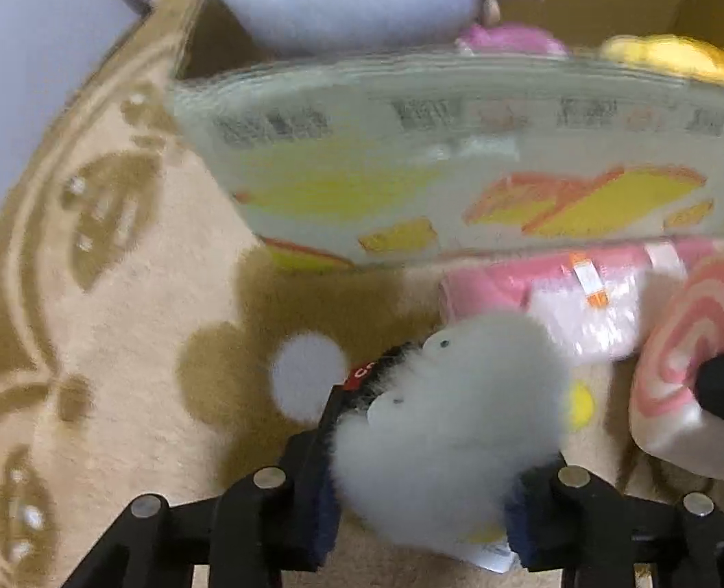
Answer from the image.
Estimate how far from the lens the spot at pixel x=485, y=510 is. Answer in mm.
79 millimeters
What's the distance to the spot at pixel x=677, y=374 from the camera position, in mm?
110 millimeters
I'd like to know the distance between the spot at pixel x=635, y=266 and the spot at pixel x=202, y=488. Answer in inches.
8.5 inches
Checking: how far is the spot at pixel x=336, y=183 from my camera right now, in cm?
12.2 centimeters
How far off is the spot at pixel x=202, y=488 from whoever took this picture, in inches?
6.6 inches
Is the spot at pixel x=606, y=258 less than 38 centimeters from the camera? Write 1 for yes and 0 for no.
1
